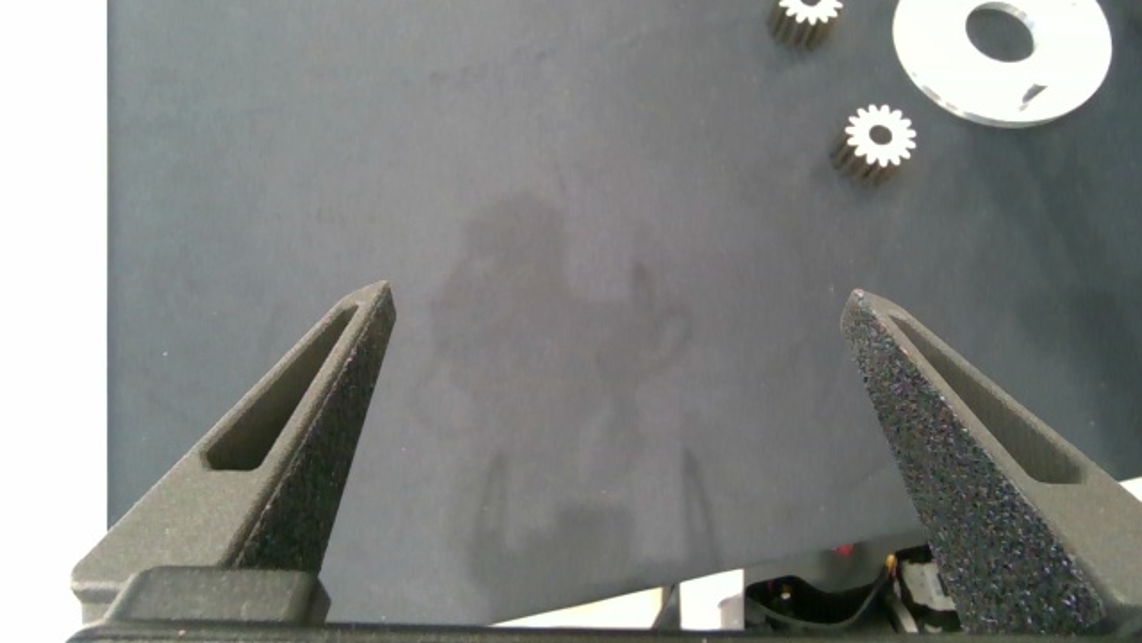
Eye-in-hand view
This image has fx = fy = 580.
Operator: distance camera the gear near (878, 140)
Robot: 35.8 cm
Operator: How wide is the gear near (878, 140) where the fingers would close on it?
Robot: 3.8 cm
